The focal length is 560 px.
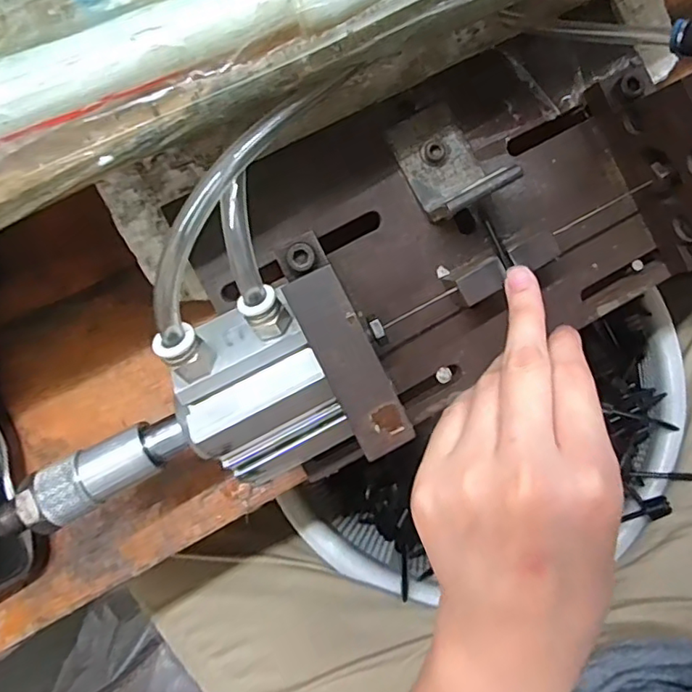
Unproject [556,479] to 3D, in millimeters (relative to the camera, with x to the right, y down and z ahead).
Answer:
(66, 40, 176)

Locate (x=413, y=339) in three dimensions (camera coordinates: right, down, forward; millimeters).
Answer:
(35, -5, 276)

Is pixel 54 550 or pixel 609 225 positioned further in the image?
pixel 54 550

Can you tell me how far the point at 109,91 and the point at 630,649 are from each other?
0.407 m

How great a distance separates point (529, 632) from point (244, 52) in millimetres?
211

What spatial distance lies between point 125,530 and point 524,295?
0.226m

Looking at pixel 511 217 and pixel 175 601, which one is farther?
pixel 175 601

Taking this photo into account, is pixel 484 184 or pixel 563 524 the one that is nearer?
pixel 563 524

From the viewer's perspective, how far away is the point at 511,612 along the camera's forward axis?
0.636ft

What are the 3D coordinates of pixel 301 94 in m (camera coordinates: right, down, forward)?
(-0.016, -0.094, 0.200)

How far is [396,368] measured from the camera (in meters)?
0.277

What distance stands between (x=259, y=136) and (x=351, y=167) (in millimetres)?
78

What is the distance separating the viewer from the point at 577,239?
0.270 meters

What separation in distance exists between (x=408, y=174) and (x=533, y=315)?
0.092m

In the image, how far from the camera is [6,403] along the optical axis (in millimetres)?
320

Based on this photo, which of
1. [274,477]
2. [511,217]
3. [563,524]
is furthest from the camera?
[274,477]

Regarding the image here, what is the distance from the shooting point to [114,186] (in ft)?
0.900

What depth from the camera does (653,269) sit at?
27.5cm

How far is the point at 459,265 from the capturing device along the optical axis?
27.0 cm

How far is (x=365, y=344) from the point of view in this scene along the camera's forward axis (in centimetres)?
20.4

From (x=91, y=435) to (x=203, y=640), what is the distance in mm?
208

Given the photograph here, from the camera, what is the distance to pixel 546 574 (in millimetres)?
184

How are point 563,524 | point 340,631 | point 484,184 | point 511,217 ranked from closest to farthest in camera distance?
point 563,524 < point 484,184 < point 511,217 < point 340,631
